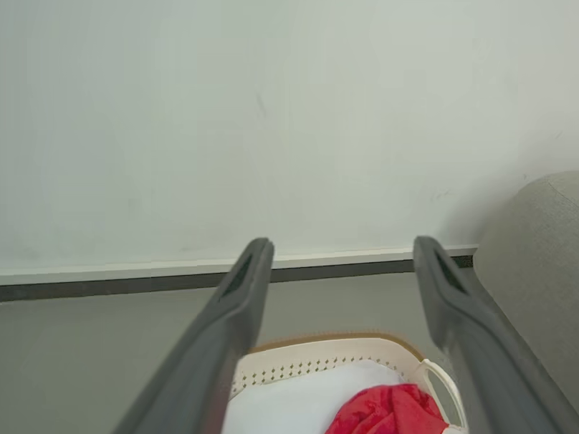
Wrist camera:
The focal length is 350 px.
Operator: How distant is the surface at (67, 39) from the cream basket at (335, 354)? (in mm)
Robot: 534 millimetres.
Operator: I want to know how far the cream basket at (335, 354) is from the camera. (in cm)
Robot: 48.5 centimetres.
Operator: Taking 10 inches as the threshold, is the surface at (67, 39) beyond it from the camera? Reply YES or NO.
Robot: YES.
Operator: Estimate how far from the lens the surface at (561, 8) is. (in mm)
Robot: 500 millimetres.
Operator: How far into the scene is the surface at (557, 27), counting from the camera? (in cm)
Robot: 51.7 centimetres.
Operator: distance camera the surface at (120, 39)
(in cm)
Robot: 46.7 centimetres.
